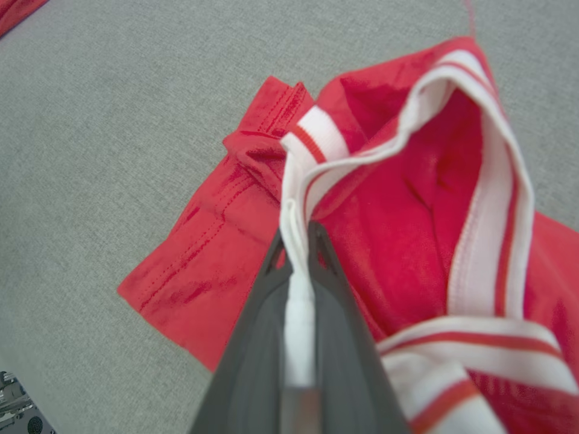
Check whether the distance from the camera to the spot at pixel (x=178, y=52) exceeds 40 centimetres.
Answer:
No
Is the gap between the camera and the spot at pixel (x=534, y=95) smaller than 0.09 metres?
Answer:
No
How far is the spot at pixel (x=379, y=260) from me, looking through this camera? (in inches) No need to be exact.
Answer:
5 inches
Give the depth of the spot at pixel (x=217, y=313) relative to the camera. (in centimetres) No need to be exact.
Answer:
15 centimetres
